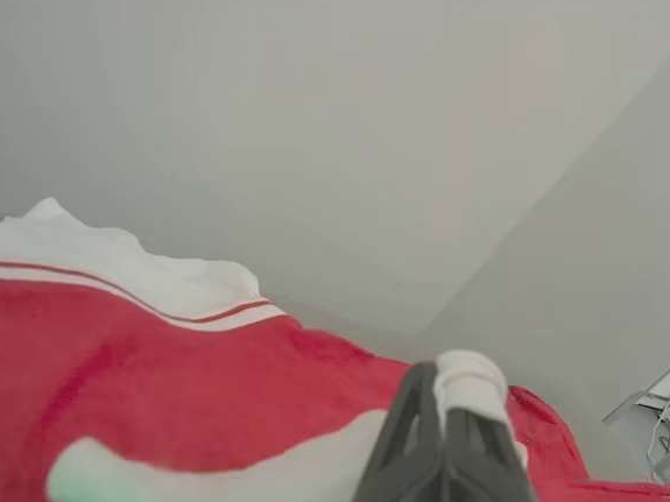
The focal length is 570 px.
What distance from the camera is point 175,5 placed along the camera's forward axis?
0.452 m

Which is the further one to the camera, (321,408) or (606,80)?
(606,80)

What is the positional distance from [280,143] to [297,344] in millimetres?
251

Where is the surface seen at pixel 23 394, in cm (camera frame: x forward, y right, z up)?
(22.9, -11.2, -5.3)

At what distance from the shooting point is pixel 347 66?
520 mm

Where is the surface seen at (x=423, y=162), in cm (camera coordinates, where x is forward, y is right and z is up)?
(60.9, 9.5, 9.5)

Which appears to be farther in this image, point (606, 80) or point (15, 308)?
point (606, 80)

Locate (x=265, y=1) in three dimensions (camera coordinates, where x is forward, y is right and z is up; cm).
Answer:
(46.7, -5.1, 19.2)

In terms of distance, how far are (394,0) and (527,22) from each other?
0.468 feet

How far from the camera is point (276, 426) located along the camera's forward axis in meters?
0.291

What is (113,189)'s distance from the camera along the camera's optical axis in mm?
529

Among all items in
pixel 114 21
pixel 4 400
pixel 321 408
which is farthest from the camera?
pixel 114 21

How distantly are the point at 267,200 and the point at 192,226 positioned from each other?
0.073m

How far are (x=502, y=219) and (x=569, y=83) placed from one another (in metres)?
0.182

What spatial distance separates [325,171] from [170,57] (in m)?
0.172

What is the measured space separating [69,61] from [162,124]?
0.255ft

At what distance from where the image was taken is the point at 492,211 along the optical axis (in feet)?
2.241

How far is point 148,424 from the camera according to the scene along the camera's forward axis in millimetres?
253

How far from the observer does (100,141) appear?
0.501m

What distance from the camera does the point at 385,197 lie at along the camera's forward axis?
623 millimetres

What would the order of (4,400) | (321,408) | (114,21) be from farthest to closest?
(114,21) > (321,408) > (4,400)

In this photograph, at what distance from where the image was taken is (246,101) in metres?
0.515

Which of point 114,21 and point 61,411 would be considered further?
point 114,21
